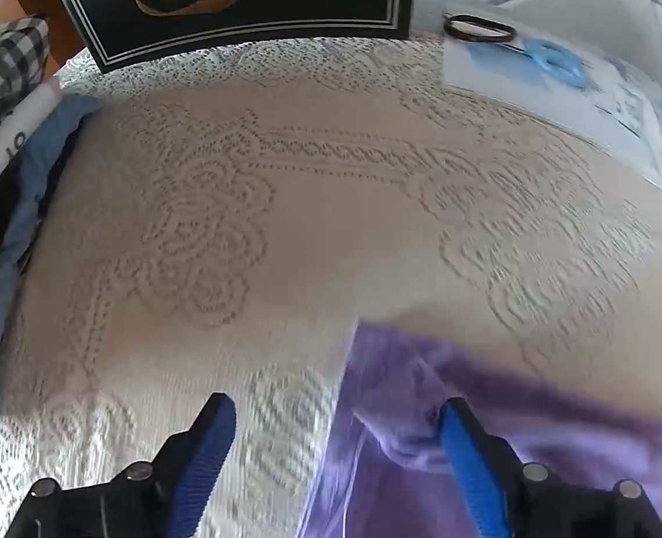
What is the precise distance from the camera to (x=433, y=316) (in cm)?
15.3

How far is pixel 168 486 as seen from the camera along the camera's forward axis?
64 millimetres

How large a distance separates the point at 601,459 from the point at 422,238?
0.145m

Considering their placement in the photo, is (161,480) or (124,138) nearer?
(161,480)

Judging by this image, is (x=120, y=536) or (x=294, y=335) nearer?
(x=120, y=536)

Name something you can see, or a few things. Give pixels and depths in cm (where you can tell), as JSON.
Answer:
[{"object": "lilac garment", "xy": [431, 534], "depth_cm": 11.4}, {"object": "lace tablecloth", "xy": [277, 217]}]

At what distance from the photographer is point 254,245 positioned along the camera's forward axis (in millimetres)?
171

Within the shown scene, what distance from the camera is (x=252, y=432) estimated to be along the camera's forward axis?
13.6 centimetres

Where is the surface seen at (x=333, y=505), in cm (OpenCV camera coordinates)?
(0.1, 9.5, 12.2)

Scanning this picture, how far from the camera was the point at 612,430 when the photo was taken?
123 millimetres

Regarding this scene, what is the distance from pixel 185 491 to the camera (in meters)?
0.068

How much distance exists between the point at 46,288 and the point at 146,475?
6.78 inches

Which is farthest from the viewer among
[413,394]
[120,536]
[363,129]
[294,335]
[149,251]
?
[363,129]

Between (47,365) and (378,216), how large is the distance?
0.665ft

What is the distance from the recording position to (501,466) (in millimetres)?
71

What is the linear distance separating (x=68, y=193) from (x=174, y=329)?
144mm

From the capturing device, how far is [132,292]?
0.165 meters

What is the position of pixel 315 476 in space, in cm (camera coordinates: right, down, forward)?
(-0.7, 8.5, 12.9)
